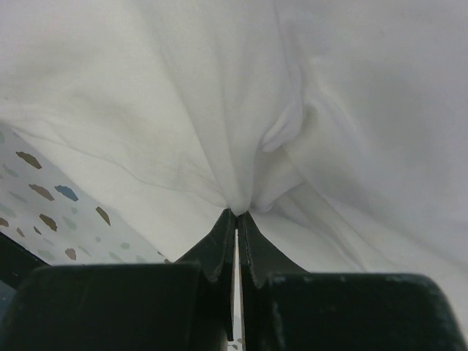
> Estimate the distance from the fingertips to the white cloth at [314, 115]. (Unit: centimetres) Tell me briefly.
Around 6.6 cm to the white cloth.
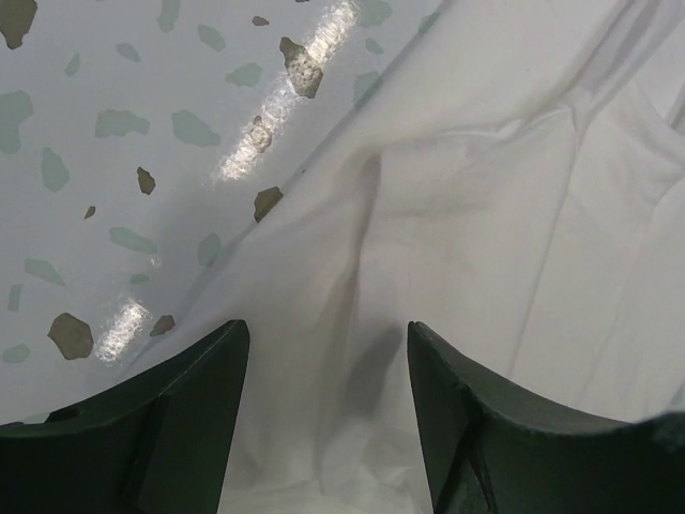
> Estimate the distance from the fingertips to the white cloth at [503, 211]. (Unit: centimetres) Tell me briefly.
Around 10.7 cm to the white cloth.
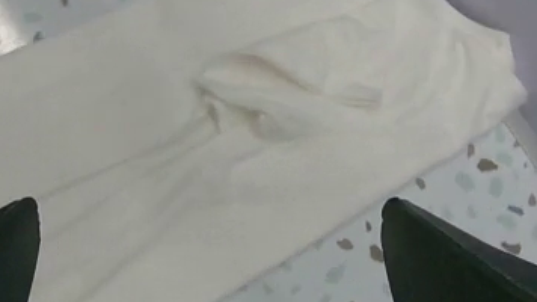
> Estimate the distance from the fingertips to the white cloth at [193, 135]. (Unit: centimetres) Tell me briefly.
Around 32.6 cm to the white cloth.
